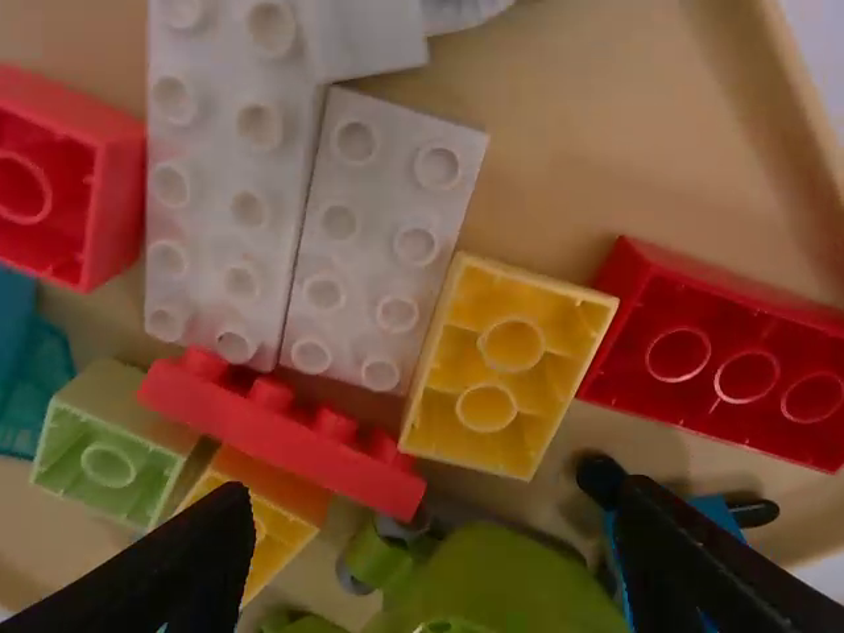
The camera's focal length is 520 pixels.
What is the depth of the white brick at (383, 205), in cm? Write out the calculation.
Actual size ≈ 6.1 cm
Opposite edges: (337, 378), (409, 111)
Size in pixels = √((409 - 337)² + (378 - 111)²) = 277 px
Depth = focal length × actual size / size in pixels = 520 × 6.1 / 277 = 11.5 cm
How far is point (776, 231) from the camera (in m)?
0.111
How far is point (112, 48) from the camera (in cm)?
10.2
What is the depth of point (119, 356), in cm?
13.5
